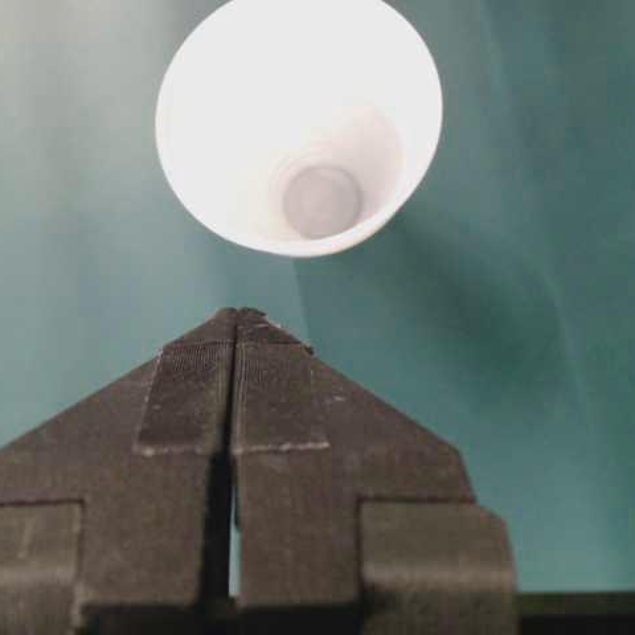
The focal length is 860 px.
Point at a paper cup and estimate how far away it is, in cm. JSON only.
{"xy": [298, 126], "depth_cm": 29.8}
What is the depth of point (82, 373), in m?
0.31
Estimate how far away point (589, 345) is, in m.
0.28
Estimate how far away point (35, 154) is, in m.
0.33
